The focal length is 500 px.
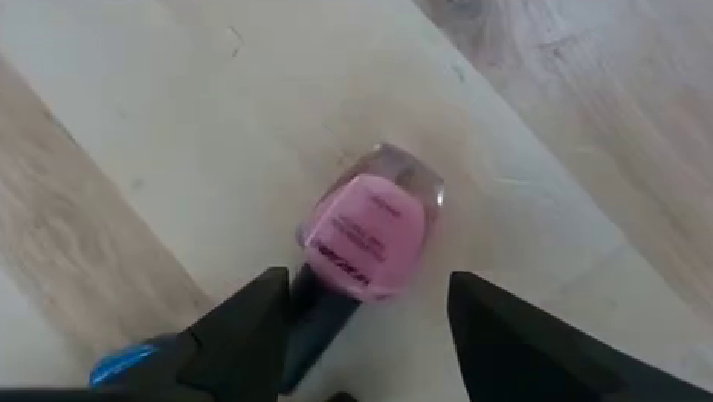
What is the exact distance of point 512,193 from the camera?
0.117 metres

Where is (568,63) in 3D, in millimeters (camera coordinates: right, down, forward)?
(47, -30, 112)

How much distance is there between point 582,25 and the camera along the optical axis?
0.111 m

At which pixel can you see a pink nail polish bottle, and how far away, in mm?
[367,231], 107 mm

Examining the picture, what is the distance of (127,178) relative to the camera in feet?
0.437

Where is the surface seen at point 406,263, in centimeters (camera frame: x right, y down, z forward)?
(1.1, 1.4, 10.9)

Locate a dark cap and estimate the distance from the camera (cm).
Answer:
(315,320), 11.7 cm

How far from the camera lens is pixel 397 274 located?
10.9 cm

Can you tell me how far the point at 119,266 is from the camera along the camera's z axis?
0.447 feet

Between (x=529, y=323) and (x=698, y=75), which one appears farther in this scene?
(x=698, y=75)

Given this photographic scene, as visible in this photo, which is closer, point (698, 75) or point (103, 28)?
point (698, 75)

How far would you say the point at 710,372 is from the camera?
114mm

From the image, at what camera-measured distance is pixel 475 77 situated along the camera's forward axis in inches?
4.55

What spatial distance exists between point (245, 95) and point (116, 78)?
0.038 meters

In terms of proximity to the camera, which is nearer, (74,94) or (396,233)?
(396,233)

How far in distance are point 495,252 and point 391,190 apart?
0.032m

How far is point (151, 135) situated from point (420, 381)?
0.096m

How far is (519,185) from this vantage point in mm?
117
